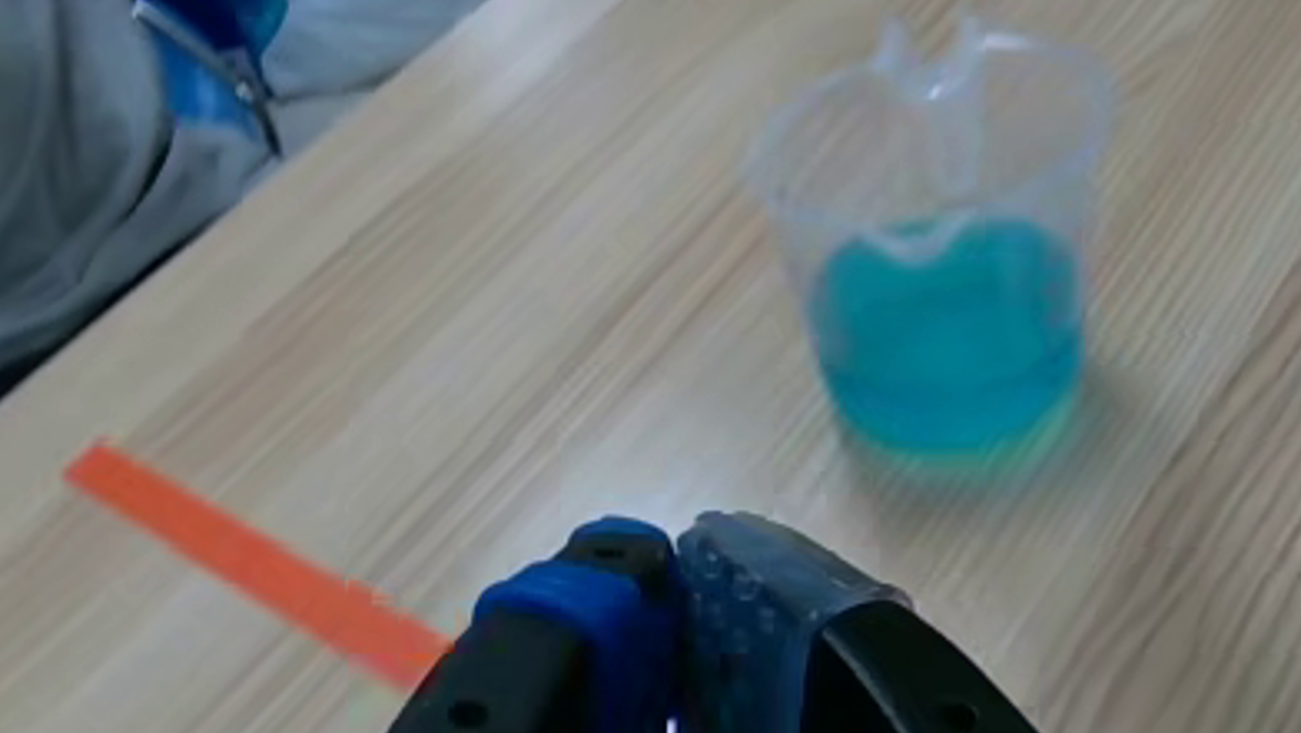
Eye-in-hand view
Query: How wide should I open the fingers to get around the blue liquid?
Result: Around 69 millimeters, I'd say.
